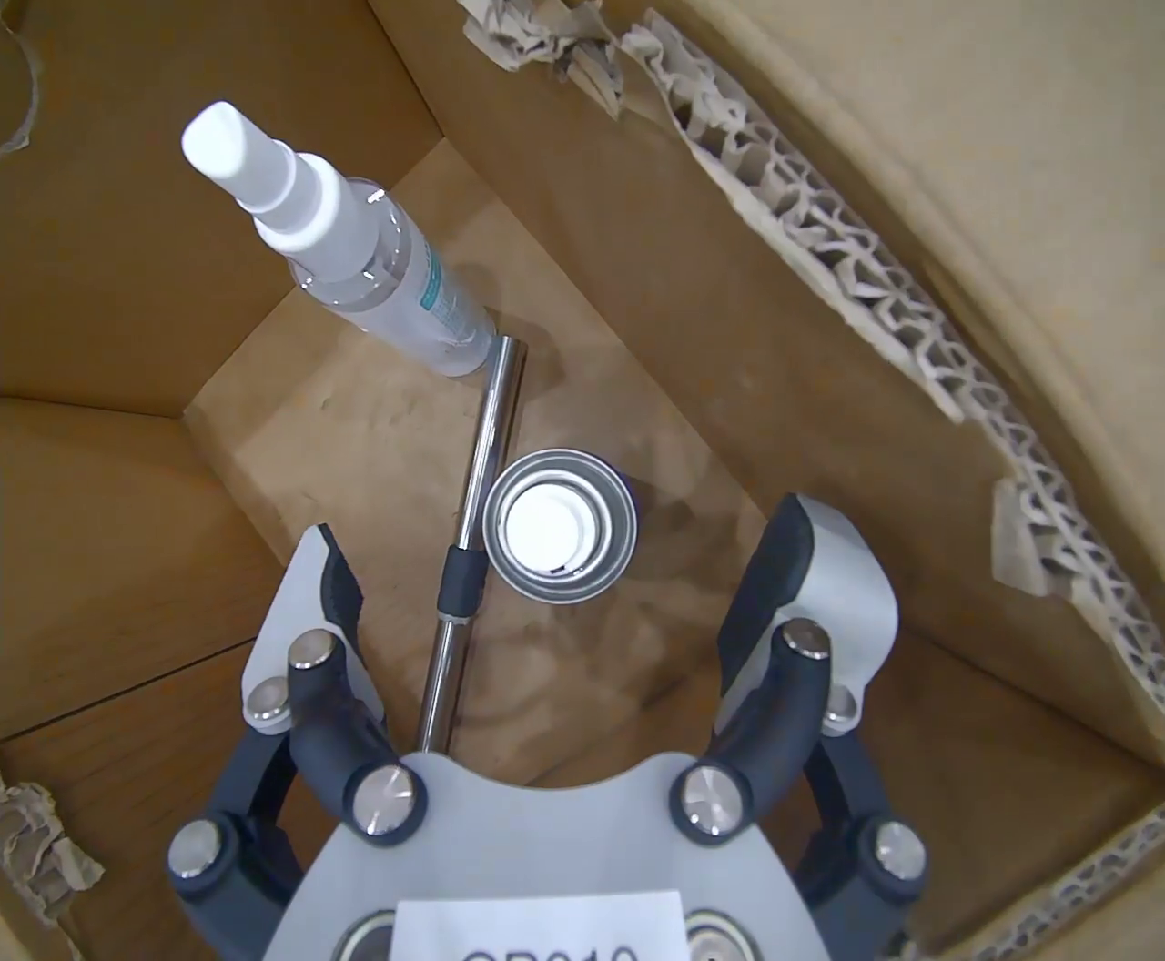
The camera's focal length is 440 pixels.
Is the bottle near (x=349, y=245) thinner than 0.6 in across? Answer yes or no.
No

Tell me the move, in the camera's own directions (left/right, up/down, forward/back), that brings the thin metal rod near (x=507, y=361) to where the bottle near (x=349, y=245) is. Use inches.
1.1 in to the left, 0.3 in up, 3.6 in back

